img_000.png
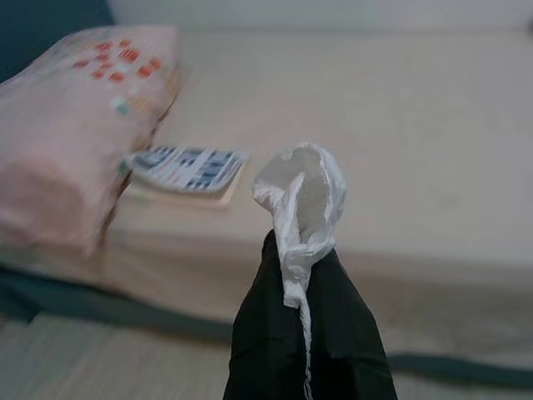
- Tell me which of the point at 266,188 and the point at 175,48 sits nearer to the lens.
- the point at 266,188
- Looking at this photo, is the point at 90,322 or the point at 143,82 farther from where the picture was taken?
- The more distant is the point at 90,322.
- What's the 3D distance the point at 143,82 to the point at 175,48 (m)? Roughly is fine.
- Approximately 0.20 meters.
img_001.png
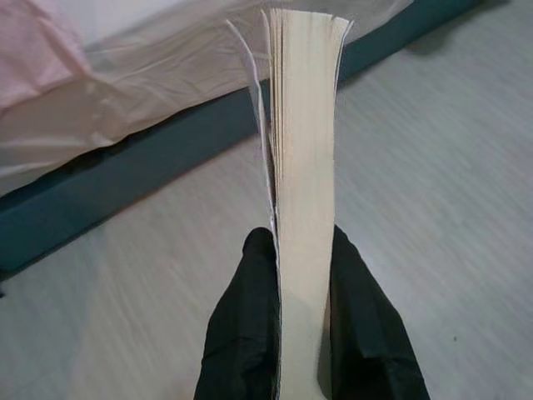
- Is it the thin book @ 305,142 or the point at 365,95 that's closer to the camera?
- It's the thin book @ 305,142.
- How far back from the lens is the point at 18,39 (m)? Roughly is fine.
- It's roughly 0.47 meters from the lens.
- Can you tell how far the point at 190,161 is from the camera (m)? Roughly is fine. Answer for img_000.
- 0.62 meters or so.
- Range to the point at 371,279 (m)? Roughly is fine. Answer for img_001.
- The depth is 0.08 meters.
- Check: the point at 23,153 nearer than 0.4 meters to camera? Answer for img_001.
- No.
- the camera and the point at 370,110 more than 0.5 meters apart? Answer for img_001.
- Yes.
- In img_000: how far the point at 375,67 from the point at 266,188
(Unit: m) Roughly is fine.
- Straight line: 0.90 meters.
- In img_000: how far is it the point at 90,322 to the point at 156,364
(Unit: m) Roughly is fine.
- They're about 0.22 meters apart.
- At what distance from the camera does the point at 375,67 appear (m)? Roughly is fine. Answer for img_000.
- Close to 0.88 meters.
